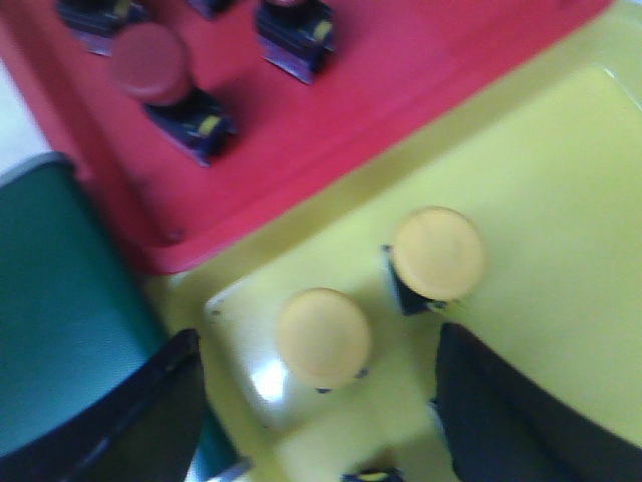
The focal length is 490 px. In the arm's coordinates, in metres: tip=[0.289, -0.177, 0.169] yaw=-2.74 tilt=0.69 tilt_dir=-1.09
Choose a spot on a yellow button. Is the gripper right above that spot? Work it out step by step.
Yellow button: pixel (324, 341)
Spot straight below the gripper: (344, 378)
Gap right in the picture ≈ -0.006 m
Gap up in the picture ≈ 0.014 m
Picture right, in the arm's axes = (cos(yaw), sin(yaw)) = (cos(-2.74), sin(-2.74)) = (-0.920, -0.391)
Picture up, in the arm's axes = (-sin(yaw), cos(yaw)) = (0.391, -0.920)
Move = gap right * picture right + gap up * picture up = -0.006 * (-0.920, -0.391) + 0.014 * (0.391, -0.920) = (0.011, -0.011) m
Goal = tip + move = (0.289, -0.177) + (0.011, -0.011) = (0.300, -0.188) m
Distance to move = sqrt(0.011^2 + (-0.011)^2) = 0.016 m
Lined up (within 0.02 m)? 0.016 < 0.02, so yes
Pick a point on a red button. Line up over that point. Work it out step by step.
Red button: pixel (150, 62)
Spot straight below the gripper: (344, 378)
Gap right in the picture ≈ -0.081 m
Gap up in the picture ≈ 0.137 m
Picture right, in the arm's axes = (cos(yaw), sin(yaw)) = (cos(-2.74), sin(-2.74)) = (-0.920, -0.391)
Picture up, in the arm's axes = (-sin(yaw), cos(yaw)) = (0.391, -0.920)
Move = gap right * picture right + gap up * picture up = -0.081 * (-0.920, -0.391) + 0.137 * (0.391, -0.920) = (0.128, -0.094) m
Goal = tip + move = (0.289, -0.177) + (0.128, -0.094) = (0.417, -0.271) m
Distance to move = sqrt(0.128^2 + (-0.094)^2) = 0.159 m
Lined up to begin with (within 0.02 m)? 0.159 >= 0.02, so no
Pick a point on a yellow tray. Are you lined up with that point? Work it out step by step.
Yellow tray: pixel (538, 158)
Spot straight below the gripper: (344, 378)
Gap right in the picture ≈ 0.115 m
Gap up in the picture ≈ 0.123 m
Picture right, in the arm's axes = (cos(yaw), sin(yaw)) = (cos(-2.74), sin(-2.74)) = (-0.920, -0.391)
Picture up, in the arm's axes = (-sin(yaw), cos(yaw)) = (0.391, -0.920)
Move = gap right * picture right + gap up * picture up = 0.115 * (-0.920, -0.391) + 0.123 * (0.391, -0.920) = (-0.058, -0.158) m
Goal = tip + move = (0.289, -0.177) + (-0.058, -0.158) = (0.231, -0.335) m
Distance to move = sqrt((-0.058)^2 + (-0.158)^2) = 0.168 m
Lined up (within 0.02 m)? 0.168 >= 0.02, so no
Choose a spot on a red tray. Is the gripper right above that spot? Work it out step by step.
Red tray: pixel (411, 57)
Spot straight below the gripper: (344, 378)
Gap right in the picture ≈ 0.047 m
Gap up in the picture ≈ 0.192 m
Picture right, in the arm's axes = (cos(yaw), sin(yaw)) = (cos(-2.74), sin(-2.74)) = (-0.920, -0.391)
Picture up, in the arm's axes = (-sin(yaw), cos(yaw)) = (0.391, -0.920)
Move = gap right * picture right + gap up * picture up = 0.047 * (-0.920, -0.391) + 0.192 * (0.391, -0.920) = (0.032, -0.195) m
Goal = tip + move = (0.289, -0.177) + (0.032, -0.195) = (0.321, -0.372) m
Distance to move = sqrt(0.032^2 + (-0.195)^2) = 0.198 m
Lined up (within 0.02 m)? 0.198 >= 0.02, so no
